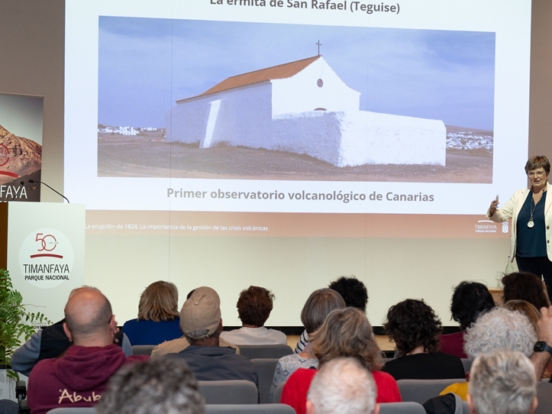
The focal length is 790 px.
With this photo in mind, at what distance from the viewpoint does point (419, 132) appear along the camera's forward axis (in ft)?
27.0

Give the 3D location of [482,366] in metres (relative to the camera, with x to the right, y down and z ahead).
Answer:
(0.50, 0.39, 1.88)

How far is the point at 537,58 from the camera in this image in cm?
847

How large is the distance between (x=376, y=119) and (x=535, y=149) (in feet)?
5.94

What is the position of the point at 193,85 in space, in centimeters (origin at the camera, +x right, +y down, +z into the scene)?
(-82, -121, 811)

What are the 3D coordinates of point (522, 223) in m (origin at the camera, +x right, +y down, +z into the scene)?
(1.92, 0.13, 6.07)

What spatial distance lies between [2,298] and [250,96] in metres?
3.74

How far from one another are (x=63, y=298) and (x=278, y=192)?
298 cm

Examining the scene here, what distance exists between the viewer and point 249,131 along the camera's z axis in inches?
318

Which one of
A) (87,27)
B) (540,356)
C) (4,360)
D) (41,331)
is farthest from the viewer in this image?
(87,27)

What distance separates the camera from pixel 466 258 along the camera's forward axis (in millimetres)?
8417

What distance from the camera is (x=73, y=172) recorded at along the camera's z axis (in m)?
7.93

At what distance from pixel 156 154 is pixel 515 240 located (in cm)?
370

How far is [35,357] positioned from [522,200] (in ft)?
13.1

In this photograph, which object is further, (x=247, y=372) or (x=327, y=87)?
(x=327, y=87)

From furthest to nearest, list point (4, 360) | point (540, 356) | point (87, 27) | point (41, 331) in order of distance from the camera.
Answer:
point (87, 27), point (4, 360), point (41, 331), point (540, 356)

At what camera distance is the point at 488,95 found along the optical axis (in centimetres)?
829

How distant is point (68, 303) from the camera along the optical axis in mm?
2915

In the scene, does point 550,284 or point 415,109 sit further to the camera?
point 415,109

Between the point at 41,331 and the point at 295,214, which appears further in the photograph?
the point at 295,214

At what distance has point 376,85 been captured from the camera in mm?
8239

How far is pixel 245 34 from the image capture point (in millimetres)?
8126

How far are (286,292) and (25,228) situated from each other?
10.9ft
